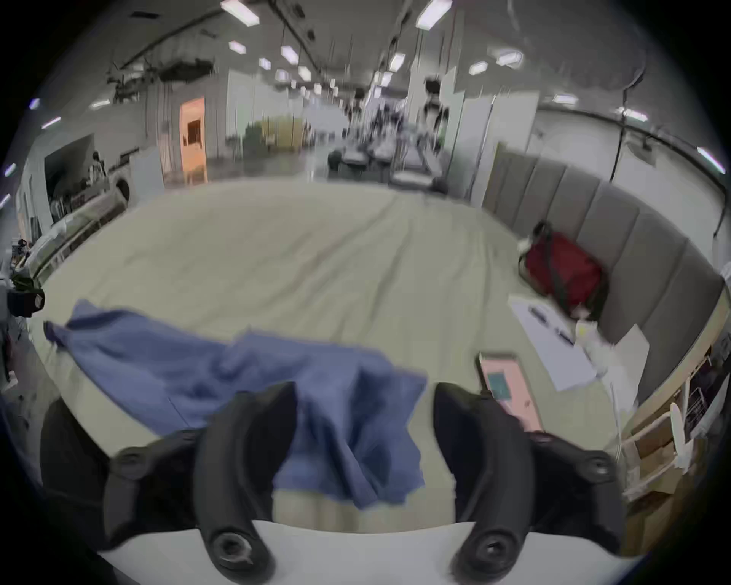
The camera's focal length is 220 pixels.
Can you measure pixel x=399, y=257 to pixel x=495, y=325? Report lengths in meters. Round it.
0.23
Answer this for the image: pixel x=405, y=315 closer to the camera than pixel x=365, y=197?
Yes
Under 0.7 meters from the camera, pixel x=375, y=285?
Yes
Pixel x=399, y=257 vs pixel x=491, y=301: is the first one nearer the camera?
No
